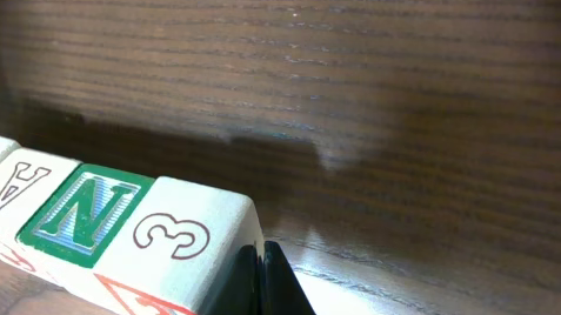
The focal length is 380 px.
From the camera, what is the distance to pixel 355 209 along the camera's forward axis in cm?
11.9

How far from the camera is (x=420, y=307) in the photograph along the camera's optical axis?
11.7cm

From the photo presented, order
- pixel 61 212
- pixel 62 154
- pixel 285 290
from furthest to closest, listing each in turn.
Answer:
1. pixel 62 154
2. pixel 61 212
3. pixel 285 290

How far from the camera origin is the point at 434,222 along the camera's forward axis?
0.114 metres

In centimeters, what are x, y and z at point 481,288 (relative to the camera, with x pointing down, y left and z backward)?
(3.6, -5.6, -11.2)

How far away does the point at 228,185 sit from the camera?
130 mm

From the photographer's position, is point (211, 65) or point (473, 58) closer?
point (473, 58)

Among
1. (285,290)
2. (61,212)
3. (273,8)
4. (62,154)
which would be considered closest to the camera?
(285,290)

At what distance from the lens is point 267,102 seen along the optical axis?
124 millimetres

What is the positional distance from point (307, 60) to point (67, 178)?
80 mm

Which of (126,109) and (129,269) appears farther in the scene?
(126,109)

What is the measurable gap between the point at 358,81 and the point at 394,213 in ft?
0.134

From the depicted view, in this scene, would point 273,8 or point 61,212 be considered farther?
point 273,8

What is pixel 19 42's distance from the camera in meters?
0.151

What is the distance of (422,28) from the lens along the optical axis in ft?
0.365

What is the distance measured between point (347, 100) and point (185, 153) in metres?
0.058

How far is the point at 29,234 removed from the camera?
95mm

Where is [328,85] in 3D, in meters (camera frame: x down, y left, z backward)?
(-0.023, -0.015, -0.119)

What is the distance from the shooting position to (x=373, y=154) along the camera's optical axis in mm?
117

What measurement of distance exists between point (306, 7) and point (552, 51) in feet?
0.222

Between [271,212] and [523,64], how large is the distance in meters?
0.083

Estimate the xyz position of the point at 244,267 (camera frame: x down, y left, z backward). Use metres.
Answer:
(0.022, 0.008, -0.079)

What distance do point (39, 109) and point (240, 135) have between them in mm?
90
